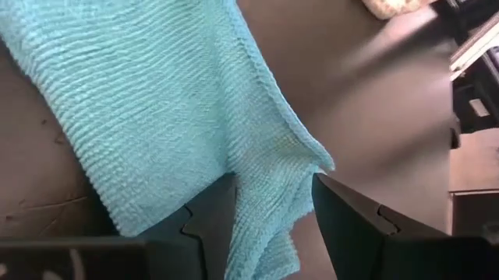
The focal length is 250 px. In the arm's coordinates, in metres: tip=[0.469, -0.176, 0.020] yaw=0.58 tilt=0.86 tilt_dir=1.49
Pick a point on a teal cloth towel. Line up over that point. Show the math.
Teal cloth towel: at (146, 69)
Where the gripper would land: (259, 189)
Error right in the image ≈ -0.055 m
Error up in the image ≈ 0.048 m
Image right, in the arm's axes = (cos(yaw), sin(yaw)) = (cos(0.58), sin(0.58)) = (0.836, 0.548)
Image up, in the arm's axes = (-sin(yaw), cos(yaw)) = (-0.548, 0.836)
Move = error right × image right + error up × image up = -0.055 × (0.836, 0.548) + 0.048 × (-0.548, 0.836) = (-0.072, 0.010) m
New position = tip + move = (0.469, -0.176) + (-0.072, 0.010) = (0.397, -0.166) m
Distance to move = √((-0.072)² + 0.010²) = 0.073 m
Lined up already (within 0.02 m)? 0.073 ≥ 0.02, so no
